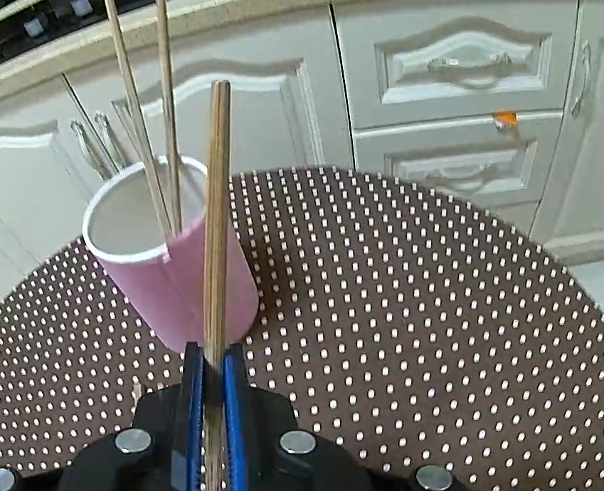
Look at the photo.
In terms of depth, which comes first from the camera: the spot at [7, 234] or the spot at [161, 148]?
1: the spot at [161, 148] 2: the spot at [7, 234]
=> 1: the spot at [161, 148]
Less than 50 centimetres between the lens and the spot at [382, 116]?
1: No 2: Yes
=> 1: No
What distance is there between the spot at [215, 55] and the spot at [161, 148]?
1: 20 centimetres 2: 86 centimetres 3: 32 centimetres 4: 53 centimetres
=> 1: 20 centimetres
